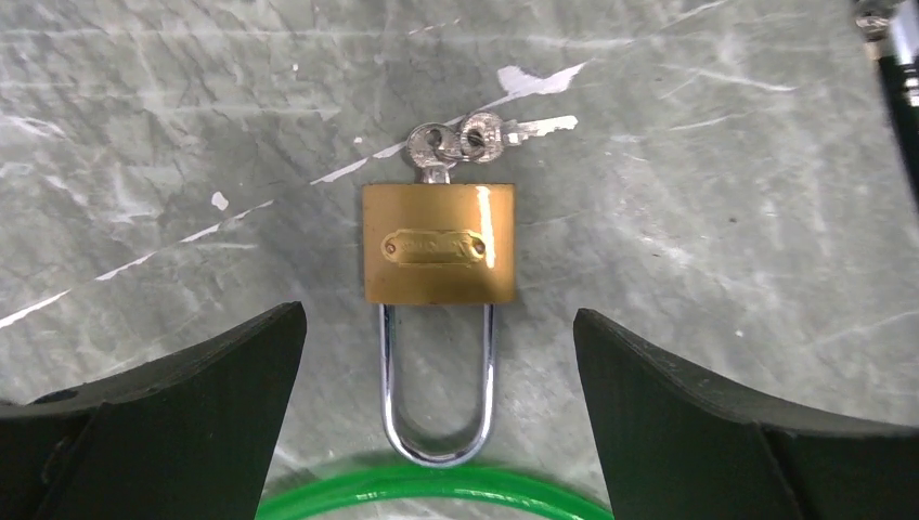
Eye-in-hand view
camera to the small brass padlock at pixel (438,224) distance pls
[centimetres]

Estimated at 17.2 cm.

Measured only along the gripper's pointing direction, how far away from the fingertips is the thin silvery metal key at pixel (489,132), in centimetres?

Around 7.3 cm forward.

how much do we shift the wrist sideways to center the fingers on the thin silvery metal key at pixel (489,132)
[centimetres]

Roughly 1.7 cm to the right.

